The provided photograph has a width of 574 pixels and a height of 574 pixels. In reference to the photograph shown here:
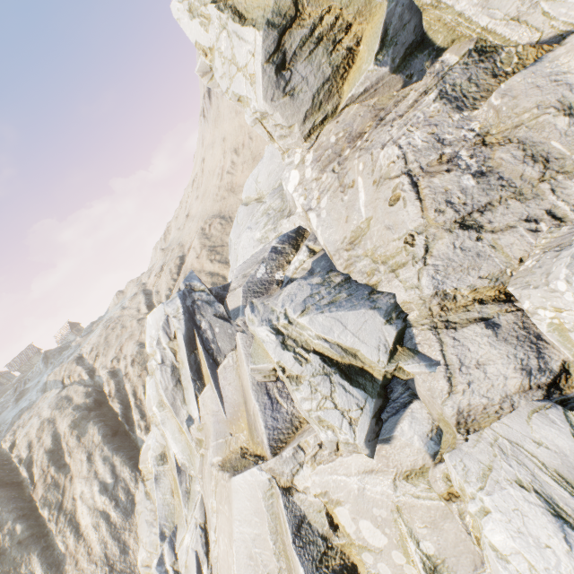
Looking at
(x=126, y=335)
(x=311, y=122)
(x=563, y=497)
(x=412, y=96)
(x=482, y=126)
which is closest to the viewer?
(x=563, y=497)

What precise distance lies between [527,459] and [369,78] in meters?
11.7

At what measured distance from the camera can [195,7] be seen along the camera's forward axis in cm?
1230

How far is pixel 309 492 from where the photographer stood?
31.2 feet

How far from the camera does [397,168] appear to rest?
9.17m

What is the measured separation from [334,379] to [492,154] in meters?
7.87

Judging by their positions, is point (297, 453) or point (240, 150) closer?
point (297, 453)

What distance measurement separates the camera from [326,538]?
29.6 feet

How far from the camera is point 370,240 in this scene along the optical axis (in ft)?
31.9

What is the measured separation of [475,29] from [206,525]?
20.7m

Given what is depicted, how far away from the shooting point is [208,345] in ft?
44.6

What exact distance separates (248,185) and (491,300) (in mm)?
18821

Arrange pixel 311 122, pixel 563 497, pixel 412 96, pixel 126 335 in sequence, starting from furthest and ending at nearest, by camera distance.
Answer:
pixel 126 335
pixel 311 122
pixel 412 96
pixel 563 497

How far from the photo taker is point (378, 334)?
8.56 meters

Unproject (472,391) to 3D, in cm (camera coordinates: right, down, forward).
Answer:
(472, 266, 731)

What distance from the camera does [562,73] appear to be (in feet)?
23.3

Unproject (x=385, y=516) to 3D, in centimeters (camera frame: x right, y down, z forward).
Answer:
(284, 662, 829)

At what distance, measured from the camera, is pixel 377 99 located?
10648 millimetres

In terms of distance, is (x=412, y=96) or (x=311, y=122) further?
(x=311, y=122)

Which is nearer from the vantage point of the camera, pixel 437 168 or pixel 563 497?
pixel 563 497

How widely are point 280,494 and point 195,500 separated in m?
5.93

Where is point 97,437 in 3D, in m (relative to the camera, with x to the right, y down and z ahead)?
(-13.82, 10.94, 20.91)

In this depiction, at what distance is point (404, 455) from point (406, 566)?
9.27 feet
